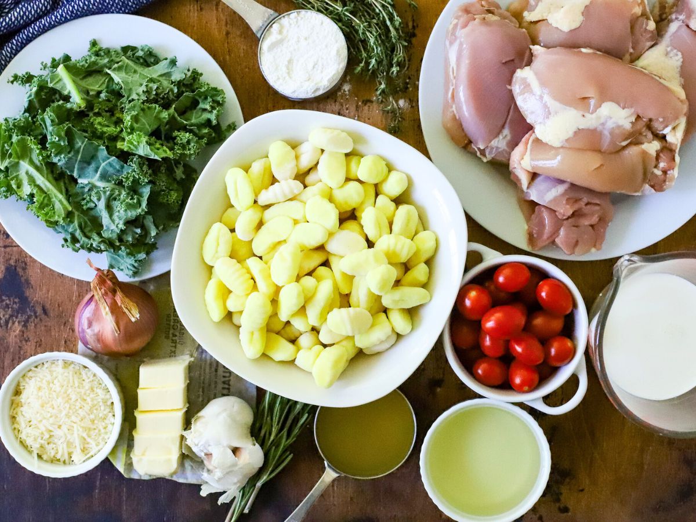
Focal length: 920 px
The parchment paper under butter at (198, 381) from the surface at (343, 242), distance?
18.2 centimetres.
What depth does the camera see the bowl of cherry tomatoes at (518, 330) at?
63.8 centimetres.
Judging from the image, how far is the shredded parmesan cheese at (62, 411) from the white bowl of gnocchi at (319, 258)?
22.8 centimetres.
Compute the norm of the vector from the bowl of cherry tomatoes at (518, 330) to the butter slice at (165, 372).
26.2 centimetres.
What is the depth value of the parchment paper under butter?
72.0 centimetres.
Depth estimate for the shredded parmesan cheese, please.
68.3 centimetres.
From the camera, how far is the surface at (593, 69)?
63.9 centimetres.
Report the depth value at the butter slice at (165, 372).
69.0 centimetres.
